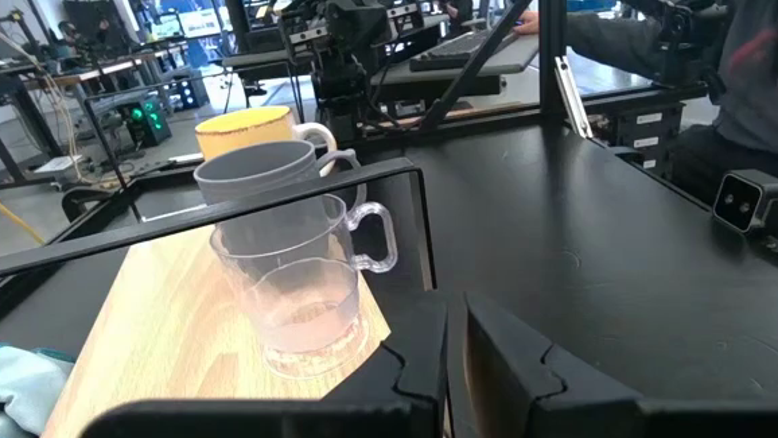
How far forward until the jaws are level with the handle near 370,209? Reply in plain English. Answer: That'd be 0.145 metres.
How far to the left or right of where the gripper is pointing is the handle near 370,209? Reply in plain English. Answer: 0.035 metres left, approximately.
